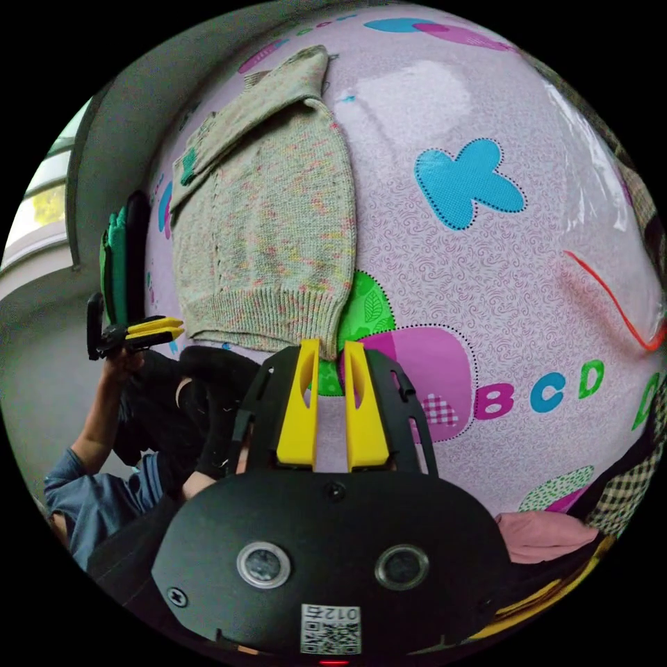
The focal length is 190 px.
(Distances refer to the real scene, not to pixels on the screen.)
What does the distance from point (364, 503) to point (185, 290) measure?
0.40 meters

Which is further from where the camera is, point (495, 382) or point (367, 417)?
point (495, 382)

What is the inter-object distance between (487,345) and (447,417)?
2.91 inches

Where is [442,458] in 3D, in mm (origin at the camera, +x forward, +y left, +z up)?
(162, -114, -123)

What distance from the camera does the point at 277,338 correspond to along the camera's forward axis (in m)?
0.21

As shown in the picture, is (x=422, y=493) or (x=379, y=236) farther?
(x=379, y=236)

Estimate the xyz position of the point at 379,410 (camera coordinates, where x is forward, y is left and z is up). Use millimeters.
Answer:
(75, -19, -29)

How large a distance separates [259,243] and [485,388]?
0.828 ft

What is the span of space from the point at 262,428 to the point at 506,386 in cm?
17.9

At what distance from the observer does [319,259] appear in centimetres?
16.0

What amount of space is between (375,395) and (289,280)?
0.14m

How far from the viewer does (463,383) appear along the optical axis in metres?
0.14

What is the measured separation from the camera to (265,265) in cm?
18.5

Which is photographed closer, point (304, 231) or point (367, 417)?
point (367, 417)

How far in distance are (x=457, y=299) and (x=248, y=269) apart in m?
0.21

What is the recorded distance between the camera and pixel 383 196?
0.12m

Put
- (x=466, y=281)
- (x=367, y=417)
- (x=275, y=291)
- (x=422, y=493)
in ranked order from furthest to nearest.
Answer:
(x=275, y=291) > (x=466, y=281) > (x=367, y=417) > (x=422, y=493)

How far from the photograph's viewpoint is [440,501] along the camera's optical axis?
0.128 feet

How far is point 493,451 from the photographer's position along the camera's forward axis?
0.14 m

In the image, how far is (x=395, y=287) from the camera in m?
0.14

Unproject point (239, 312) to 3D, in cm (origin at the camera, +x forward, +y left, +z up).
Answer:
(22.2, 11.5, 3.4)

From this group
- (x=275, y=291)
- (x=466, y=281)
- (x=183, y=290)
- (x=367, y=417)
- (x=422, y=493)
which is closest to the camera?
(x=422, y=493)

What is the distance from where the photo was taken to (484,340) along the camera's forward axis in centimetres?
12.3
